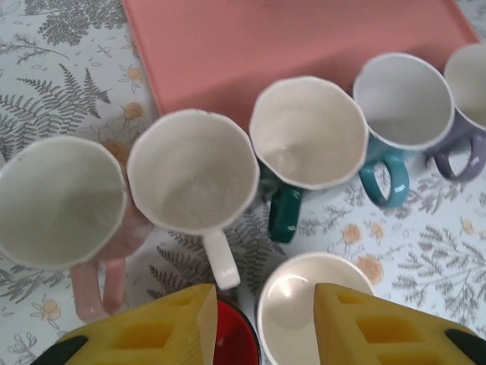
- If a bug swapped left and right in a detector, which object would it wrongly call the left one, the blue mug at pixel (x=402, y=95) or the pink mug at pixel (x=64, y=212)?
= the blue mug
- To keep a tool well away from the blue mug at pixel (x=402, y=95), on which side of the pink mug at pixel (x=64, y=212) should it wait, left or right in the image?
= left
